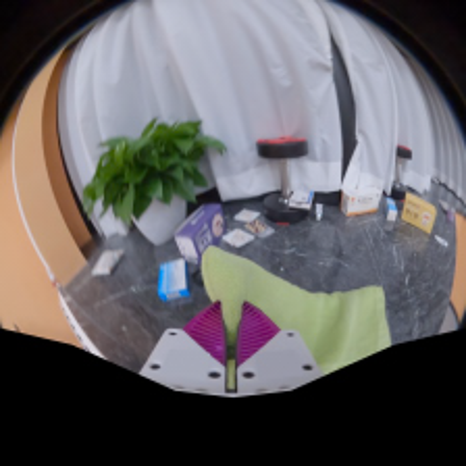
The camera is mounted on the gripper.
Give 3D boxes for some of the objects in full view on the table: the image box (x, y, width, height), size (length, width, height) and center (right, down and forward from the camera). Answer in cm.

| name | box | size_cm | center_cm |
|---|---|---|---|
| blue box | [158, 258, 33, 44] | [10.4, 7.9, 2.5] | [-14.4, 12.0, 43.1] |

